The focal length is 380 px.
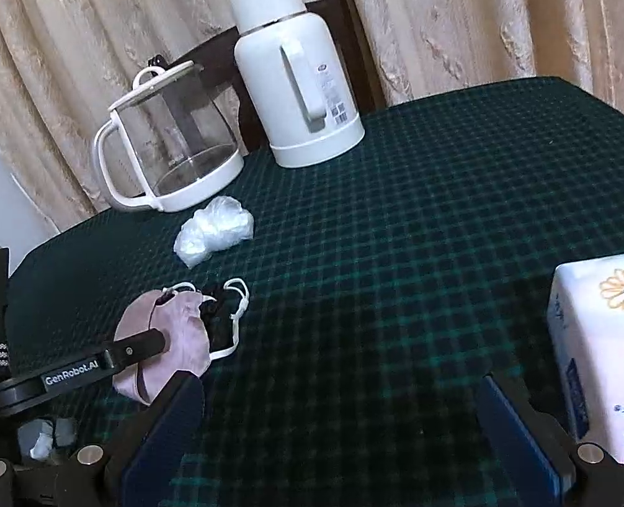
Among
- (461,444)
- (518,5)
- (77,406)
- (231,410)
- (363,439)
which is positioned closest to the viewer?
(461,444)

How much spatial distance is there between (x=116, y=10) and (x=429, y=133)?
2.232 feet

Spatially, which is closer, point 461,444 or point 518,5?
point 461,444

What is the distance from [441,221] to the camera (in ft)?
0.971

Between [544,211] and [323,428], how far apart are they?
22.8 centimetres

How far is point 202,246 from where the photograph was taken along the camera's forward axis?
366 mm

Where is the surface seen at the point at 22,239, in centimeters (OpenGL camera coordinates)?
(-75.4, 4.3, -78.6)

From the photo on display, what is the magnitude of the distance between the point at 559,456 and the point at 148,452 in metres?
0.094

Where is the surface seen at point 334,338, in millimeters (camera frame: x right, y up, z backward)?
(14, -55, -244)

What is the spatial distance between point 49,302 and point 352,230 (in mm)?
470

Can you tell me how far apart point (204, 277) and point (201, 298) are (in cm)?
8.0

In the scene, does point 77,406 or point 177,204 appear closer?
point 77,406

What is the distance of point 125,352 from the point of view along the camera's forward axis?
9.00 inches

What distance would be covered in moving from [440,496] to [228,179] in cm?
46.6

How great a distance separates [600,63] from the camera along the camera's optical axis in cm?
49.4

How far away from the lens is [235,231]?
365mm

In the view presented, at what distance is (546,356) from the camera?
0.572 feet

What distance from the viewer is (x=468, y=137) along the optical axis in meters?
0.394

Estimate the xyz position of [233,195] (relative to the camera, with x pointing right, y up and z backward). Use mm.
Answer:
(-102, 75, -486)

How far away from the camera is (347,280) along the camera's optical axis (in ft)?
0.928

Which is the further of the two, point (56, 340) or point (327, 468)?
point (56, 340)

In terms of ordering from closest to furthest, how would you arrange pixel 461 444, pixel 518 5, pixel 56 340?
pixel 461 444 < pixel 56 340 < pixel 518 5

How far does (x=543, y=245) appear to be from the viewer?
9.24 inches
